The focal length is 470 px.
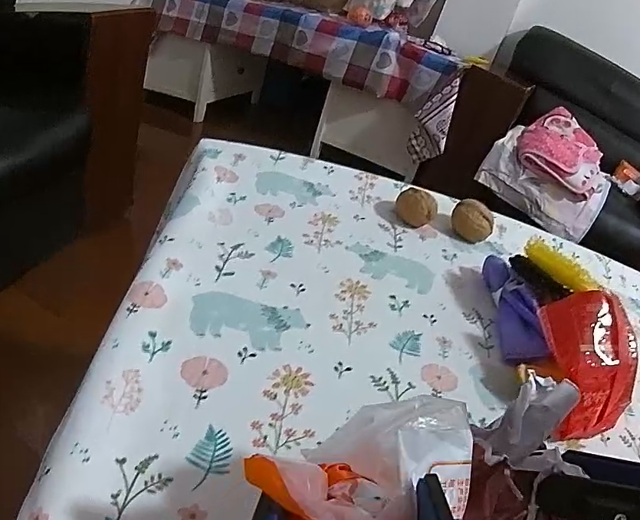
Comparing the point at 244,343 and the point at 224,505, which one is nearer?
the point at 224,505

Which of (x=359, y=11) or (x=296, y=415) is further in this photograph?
(x=359, y=11)

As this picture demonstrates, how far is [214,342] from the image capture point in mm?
237

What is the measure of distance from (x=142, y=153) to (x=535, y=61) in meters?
1.485

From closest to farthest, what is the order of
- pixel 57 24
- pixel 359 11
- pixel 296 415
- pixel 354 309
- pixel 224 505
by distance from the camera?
1. pixel 224 505
2. pixel 296 415
3. pixel 354 309
4. pixel 57 24
5. pixel 359 11

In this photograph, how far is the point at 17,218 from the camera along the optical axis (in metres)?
0.790

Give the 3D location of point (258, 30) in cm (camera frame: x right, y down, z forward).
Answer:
(-22.4, -82.9, 153.7)

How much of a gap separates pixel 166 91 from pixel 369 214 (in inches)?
68.94

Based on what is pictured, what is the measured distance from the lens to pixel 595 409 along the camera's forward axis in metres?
0.236

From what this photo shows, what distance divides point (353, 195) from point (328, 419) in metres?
0.239

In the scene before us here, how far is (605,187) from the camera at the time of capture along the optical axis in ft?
4.269

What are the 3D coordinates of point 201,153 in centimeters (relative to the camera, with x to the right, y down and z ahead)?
(-10.4, -9.7, 40.3)

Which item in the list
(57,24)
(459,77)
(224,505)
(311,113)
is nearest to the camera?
(224,505)

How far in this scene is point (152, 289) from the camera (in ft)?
0.817

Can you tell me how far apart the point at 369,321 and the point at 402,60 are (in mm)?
1325

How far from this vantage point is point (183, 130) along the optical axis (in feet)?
5.751

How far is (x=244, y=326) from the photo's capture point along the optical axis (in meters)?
0.252

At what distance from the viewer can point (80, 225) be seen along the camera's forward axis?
0.984 m

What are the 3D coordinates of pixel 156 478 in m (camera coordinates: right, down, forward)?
(-0.067, 0.084, 0.166)

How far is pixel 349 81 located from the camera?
4.863ft

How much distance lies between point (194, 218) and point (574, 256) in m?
0.371

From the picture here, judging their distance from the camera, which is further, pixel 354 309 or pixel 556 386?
pixel 354 309

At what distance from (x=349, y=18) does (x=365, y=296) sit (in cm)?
144.3
